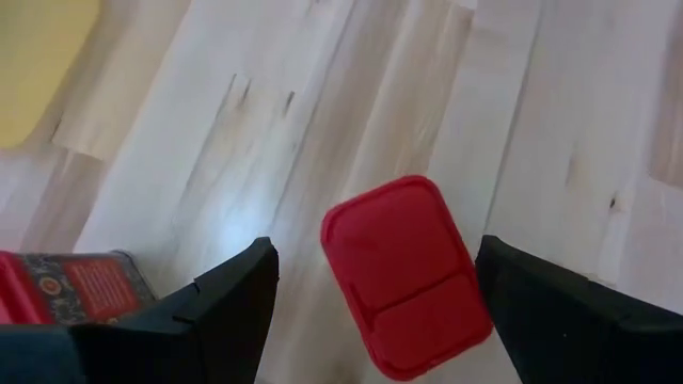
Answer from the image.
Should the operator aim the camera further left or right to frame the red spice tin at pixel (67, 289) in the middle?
left
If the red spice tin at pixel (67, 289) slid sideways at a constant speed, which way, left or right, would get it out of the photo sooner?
left
